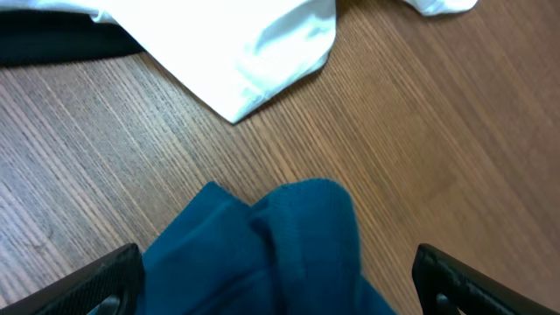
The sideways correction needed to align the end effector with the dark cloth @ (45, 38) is 0.106 meters to the left.
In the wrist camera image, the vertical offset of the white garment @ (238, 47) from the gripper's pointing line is 0.060 meters up.
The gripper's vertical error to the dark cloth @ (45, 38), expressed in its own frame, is 0.065 meters up.
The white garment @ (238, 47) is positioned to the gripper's left.
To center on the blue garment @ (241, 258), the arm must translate left.
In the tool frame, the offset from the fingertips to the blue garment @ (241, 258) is 0.018 meters to the left, 0.032 meters down and 0.032 meters forward.
